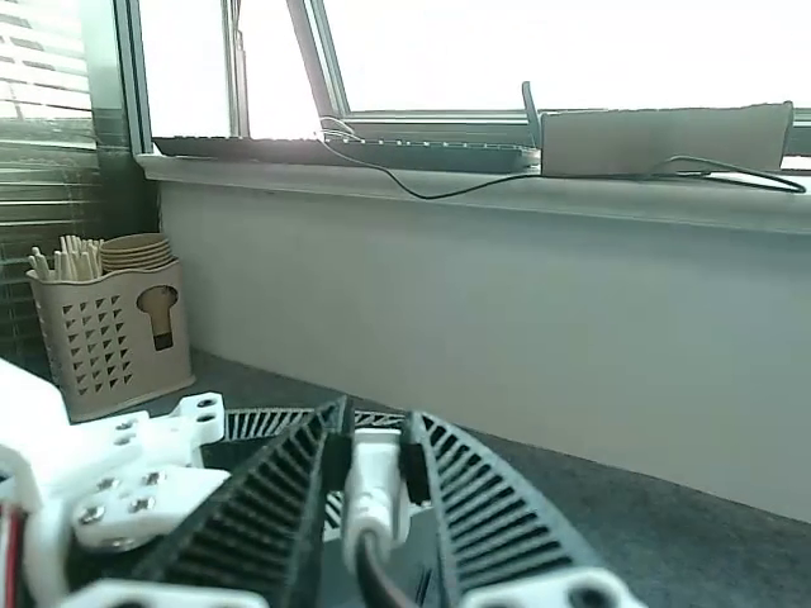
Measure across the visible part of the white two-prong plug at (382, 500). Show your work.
Real span ~ 1.3 cm
Edge pixels: (344, 500), (409, 500)
Apparent span = 409 - 344 = 65 px
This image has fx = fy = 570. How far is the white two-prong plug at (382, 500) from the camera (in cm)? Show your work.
Distance from the camera = focal length * real span / apparent span = 570 * 1.3 / 65 = 11.4 cm
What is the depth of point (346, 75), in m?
0.716
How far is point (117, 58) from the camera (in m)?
0.696
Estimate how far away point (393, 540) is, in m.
0.100
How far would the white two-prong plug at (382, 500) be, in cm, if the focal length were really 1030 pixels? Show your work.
Distance from the camera = focal length * real span / apparent span = 1030 * 1.3 / 65 = 20.6 cm
